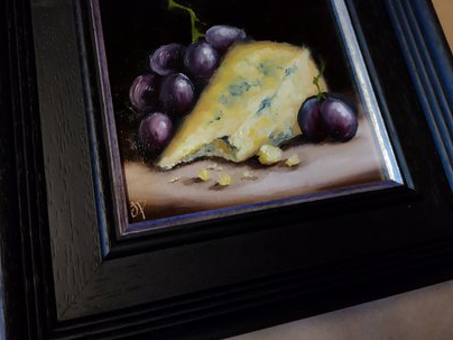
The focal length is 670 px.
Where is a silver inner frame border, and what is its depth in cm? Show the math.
Pixel: (345, 38)
Edges: (92, 16), (388, 135)
Apparent size = √((388 − 92)² + (135 − 16)²) = 319 px
Real size ≈ 17.9 cm
Distance from the camera = focal length × real size / apparent size = 670 × 17.9 / 319 = 37.6 cm
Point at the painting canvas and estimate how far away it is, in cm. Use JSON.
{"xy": [232, 86], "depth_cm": 35.7}
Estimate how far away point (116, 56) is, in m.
0.344
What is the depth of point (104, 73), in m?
0.338
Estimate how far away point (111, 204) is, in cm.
31.6
